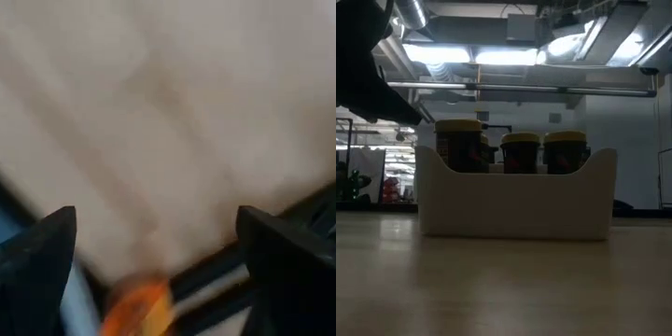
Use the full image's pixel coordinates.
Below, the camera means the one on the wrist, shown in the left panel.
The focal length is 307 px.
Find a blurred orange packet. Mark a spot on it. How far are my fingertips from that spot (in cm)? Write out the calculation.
Where the fingertips would meet: pixel (164, 219), depth ≈ 10.9 cm
Blurred orange packet: pixel (135, 308), depth ≈ 31.3 cm
Ahead = object depth − fingertip depth = 31.3 − 10.9 = 20.4 cm
Right of the fingertips ≈ -1.0 cm
Down from the fingertips ≈ 12.7 cm
Total distance = √(ahead² + right² + down²) = √(20.4² + (-1.0)² + 12.7²) = 24.1 cm
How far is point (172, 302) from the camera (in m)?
0.342
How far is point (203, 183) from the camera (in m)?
0.305
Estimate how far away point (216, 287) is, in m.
0.339
